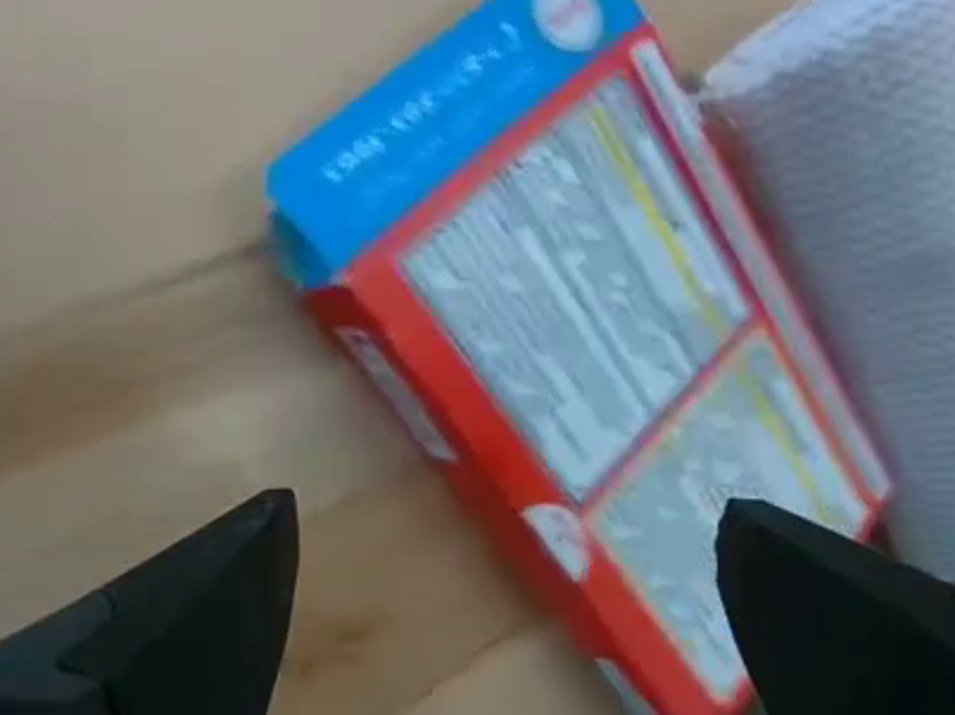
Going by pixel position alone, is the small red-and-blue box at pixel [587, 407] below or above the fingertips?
above

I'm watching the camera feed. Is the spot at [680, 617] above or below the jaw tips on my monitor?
below

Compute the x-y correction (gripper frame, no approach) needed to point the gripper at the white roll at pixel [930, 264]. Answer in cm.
8.1 centimeters right, 2.9 centimeters up

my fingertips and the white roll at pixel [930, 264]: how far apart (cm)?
9.7 centimeters

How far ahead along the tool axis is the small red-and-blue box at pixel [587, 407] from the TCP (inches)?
1.1 inches

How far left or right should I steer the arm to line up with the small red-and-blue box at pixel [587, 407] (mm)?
15 millimeters right

